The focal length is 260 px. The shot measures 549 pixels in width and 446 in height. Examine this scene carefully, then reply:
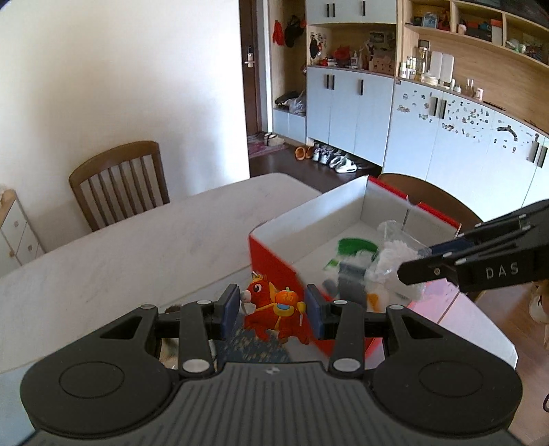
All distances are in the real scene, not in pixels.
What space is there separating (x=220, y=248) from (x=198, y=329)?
15.60 inches

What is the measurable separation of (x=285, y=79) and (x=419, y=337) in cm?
322.5

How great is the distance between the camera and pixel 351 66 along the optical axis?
79.36 inches

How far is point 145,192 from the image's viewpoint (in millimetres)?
1113

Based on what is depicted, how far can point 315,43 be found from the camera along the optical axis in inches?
79.35

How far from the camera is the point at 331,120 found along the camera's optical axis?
88.34 inches

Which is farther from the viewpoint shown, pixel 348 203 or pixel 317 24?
pixel 317 24

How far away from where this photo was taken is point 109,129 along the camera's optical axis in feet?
2.99

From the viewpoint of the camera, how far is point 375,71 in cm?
176.5

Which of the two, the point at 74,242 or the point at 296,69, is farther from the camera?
the point at 296,69

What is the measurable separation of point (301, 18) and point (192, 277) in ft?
9.93

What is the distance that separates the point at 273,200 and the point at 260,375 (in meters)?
0.55

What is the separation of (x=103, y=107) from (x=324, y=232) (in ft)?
3.44

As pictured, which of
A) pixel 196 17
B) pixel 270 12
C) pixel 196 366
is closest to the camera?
pixel 196 366

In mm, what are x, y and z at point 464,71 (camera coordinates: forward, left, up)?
(1228, -1445, 1171)

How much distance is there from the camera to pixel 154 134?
1066 millimetres

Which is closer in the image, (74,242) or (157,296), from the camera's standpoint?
(157,296)

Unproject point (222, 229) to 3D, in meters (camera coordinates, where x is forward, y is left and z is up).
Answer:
(0.512, 0.100, -0.005)

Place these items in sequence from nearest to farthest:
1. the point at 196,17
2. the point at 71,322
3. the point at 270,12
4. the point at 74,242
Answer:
the point at 71,322, the point at 74,242, the point at 196,17, the point at 270,12

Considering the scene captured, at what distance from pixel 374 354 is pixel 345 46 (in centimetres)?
267.6

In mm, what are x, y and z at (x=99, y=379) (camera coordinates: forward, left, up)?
(45, 43, -38)

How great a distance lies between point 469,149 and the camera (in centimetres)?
128.5

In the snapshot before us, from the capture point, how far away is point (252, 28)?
230.3 centimetres
